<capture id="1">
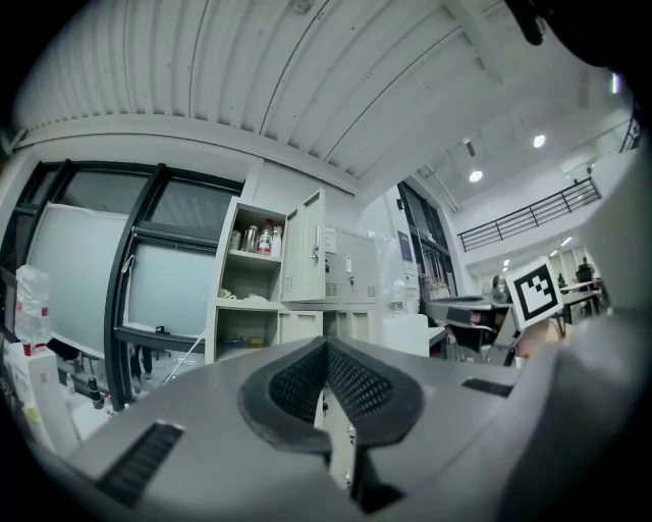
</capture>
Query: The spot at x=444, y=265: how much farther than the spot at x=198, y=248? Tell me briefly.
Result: 2.88 m more distance.
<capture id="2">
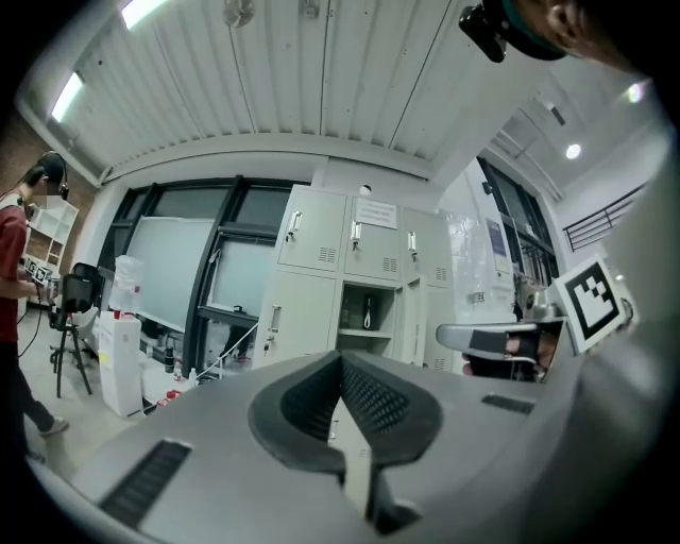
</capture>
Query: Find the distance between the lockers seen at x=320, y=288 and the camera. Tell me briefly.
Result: Roughly 0.66 m.
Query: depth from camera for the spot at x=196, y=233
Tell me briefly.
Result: Somewhere near 1.43 m.
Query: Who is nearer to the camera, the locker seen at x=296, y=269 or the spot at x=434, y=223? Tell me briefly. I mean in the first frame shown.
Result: I'd say the locker seen at x=296, y=269.
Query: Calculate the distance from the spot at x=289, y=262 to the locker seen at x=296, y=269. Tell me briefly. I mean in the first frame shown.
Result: Somewhere around 0.08 m.
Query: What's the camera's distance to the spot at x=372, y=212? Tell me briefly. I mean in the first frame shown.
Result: Around 1.97 m.
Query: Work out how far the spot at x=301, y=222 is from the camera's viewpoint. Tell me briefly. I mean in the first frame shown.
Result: I'd estimate 0.64 m.
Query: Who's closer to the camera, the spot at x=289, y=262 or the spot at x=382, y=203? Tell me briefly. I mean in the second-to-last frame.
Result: The spot at x=289, y=262 is in front.
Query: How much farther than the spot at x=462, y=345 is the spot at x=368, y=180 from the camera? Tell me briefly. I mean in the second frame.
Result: The spot at x=368, y=180 is farther by 1.30 m.
